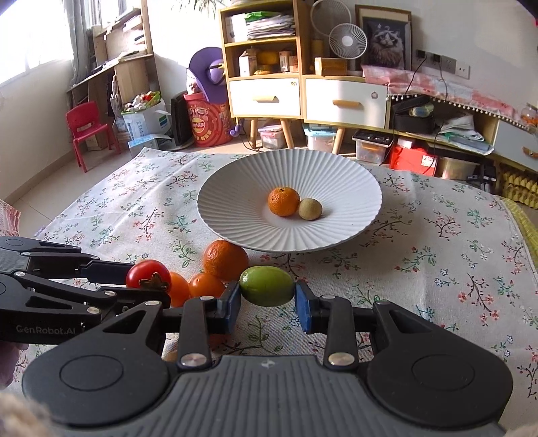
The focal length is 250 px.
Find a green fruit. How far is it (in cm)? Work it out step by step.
Pixel: (266, 285)
Endpoints: (266, 265), (266, 306)
Apparent span = 306 - 265 = 41 px
Actual span ≈ 2.4 cm
Distance from the camera = focal length * actual span / apparent span = 250 * 2.4 / 41 = 14.6 cm
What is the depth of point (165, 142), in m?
1.42
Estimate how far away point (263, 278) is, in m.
0.14
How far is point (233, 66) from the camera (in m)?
1.04
